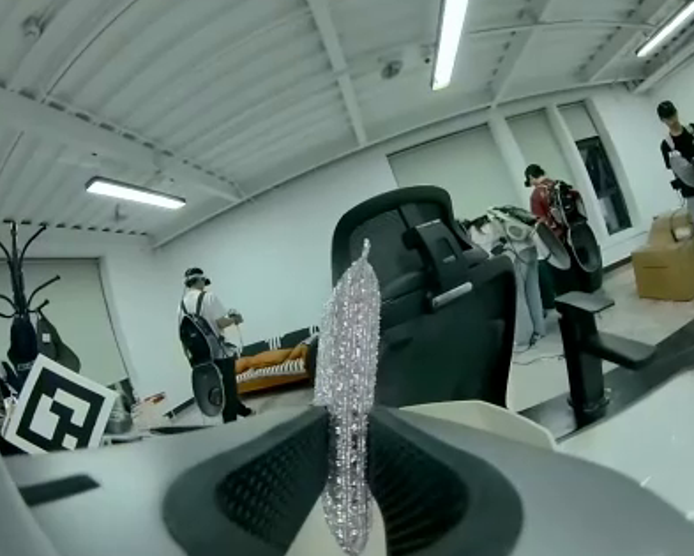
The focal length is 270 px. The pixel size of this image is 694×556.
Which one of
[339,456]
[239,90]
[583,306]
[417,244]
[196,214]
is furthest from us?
[196,214]

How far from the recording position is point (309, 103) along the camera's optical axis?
2430 millimetres

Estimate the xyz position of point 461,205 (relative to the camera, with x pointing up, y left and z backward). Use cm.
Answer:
(97.8, -154.0, -333.6)

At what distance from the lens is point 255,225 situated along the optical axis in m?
3.741

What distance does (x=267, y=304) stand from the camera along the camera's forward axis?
12.235 feet

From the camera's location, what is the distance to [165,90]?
158.8 cm

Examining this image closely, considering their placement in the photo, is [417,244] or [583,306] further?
[417,244]

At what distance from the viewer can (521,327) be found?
2120 mm

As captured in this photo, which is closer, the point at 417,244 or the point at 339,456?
the point at 339,456

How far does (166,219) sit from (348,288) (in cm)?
471.8

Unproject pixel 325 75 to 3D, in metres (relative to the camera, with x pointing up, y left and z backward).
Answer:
(1.860, 0.203, -2.089)

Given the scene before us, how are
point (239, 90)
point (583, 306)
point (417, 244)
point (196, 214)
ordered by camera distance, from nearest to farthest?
point (583, 306) → point (417, 244) → point (239, 90) → point (196, 214)

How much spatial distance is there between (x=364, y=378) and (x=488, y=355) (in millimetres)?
618

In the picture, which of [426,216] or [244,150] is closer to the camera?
[426,216]

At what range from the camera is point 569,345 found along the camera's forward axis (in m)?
0.322

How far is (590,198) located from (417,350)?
4327 millimetres

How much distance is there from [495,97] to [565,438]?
13.323 feet

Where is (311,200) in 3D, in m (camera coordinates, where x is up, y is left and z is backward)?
(1.082, 0.494, -3.605)

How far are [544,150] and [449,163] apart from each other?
1516 millimetres

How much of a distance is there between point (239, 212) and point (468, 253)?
153.39 inches

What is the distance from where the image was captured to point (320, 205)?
3588 mm

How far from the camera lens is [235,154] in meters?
2.886

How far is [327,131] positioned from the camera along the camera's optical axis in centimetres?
306.8
